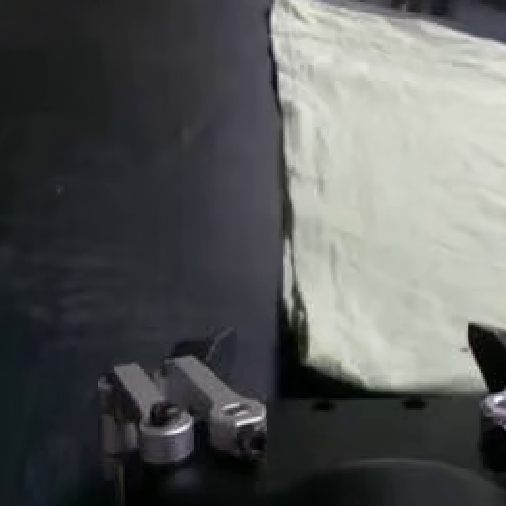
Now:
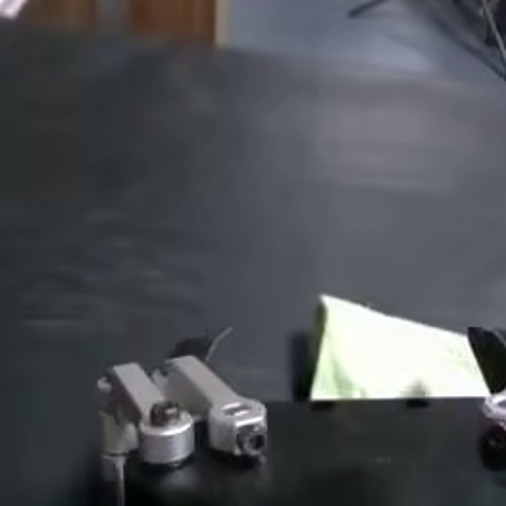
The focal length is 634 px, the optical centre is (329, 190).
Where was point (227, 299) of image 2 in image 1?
[221, 63]
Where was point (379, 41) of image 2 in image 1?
hidden
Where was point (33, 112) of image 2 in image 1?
out of view
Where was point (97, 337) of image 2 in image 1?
[153, 65]
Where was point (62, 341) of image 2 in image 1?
[135, 64]
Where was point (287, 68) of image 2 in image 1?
out of view
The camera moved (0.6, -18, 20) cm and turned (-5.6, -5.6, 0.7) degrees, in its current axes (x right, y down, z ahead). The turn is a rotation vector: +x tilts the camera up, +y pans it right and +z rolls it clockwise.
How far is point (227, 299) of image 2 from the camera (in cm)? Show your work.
Match in image 1: (221, 63)
Lens distortion: small
Without the rotation = (221, 63) rotated by (5.6, 5.6, -0.7) degrees = (280, 0)
Disparity in y = 0 - 299 = -299 px
Pixels from centre = 0 - 190 = -190 px
Depth = (focal length * move down - pixels from centre * move ahead) / disparity = (634 * (-18) - (-190) * 20) / (-299) = (-11412 - (-3800)) / (-299) = -7612 / (-299) = 25.5 cm
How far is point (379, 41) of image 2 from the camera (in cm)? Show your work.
Match in image 1: hidden, so can't triangulate
Depth by eye ≈ 214.7 cm
